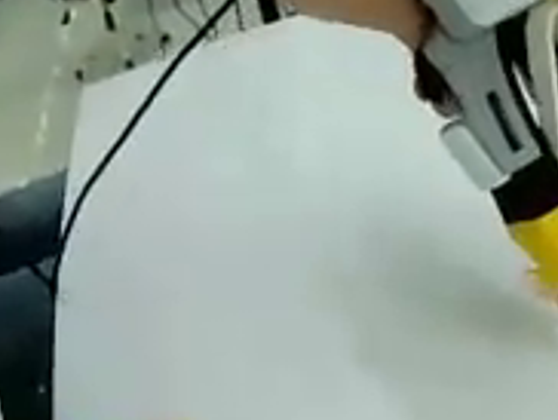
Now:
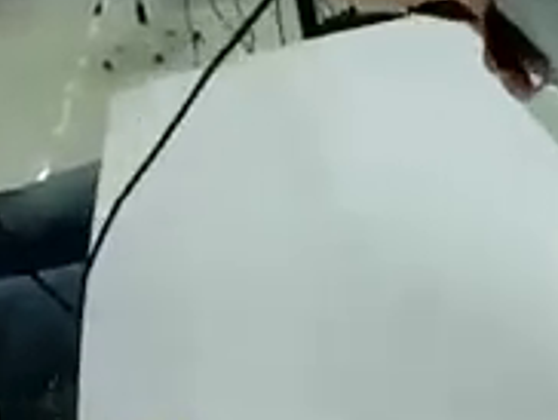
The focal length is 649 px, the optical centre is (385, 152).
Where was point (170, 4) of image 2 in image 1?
[136, 9]
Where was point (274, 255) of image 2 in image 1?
[238, 223]
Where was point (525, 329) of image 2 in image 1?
[478, 271]
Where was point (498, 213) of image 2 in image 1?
[450, 167]
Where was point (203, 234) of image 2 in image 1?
[171, 210]
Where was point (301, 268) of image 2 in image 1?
[264, 232]
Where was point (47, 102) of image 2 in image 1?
[22, 116]
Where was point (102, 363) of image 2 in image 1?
[80, 335]
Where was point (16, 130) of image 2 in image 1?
out of view
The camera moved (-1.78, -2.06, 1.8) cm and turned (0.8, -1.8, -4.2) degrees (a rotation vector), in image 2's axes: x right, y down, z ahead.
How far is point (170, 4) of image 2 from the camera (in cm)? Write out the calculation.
Same point in image 1: (136, 9)
Lens distortion: too large to triangulate
Estimated depth ≈ 387.4 cm
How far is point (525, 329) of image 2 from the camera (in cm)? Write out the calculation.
Same point in image 1: (478, 271)
Lens distortion: too large to triangulate
Estimated depth ≈ 34.1 cm
